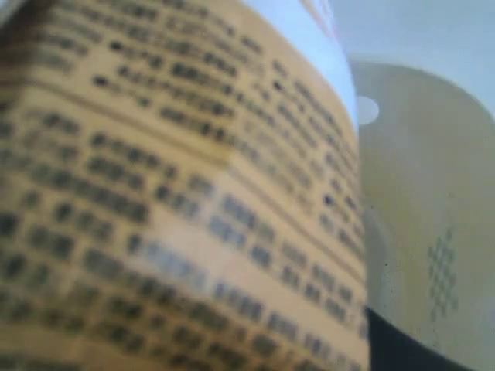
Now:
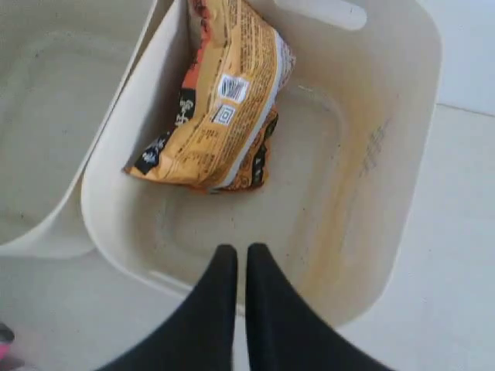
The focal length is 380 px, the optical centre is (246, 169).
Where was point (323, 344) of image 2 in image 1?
on the gripper
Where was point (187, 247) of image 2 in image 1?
out of view
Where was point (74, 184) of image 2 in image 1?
out of view
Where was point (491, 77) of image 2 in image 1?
out of view
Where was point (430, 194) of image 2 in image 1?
out of view
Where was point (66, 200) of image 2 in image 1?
out of view
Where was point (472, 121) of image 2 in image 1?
out of view
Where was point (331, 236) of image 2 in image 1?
out of view
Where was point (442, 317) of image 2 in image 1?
out of view
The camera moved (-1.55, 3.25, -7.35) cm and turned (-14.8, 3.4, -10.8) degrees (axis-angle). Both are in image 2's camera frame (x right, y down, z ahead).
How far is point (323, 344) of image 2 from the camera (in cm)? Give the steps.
Match in image 1: it moves with the camera, so can't triangulate
Estimated depth ≈ 6.8 cm
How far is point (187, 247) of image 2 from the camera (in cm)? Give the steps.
Match in image 1: out of view, so can't triangulate
Estimated depth ≈ 34.5 cm
